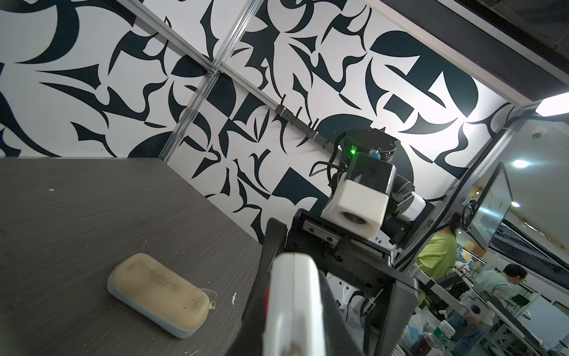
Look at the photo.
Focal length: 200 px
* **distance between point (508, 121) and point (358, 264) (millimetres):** 873
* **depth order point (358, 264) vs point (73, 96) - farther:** point (73, 96)
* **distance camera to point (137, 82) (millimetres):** 606
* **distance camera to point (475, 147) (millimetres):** 704
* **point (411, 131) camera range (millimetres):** 734
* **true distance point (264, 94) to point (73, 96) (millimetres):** 535
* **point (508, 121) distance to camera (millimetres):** 675
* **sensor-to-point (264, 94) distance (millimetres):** 785
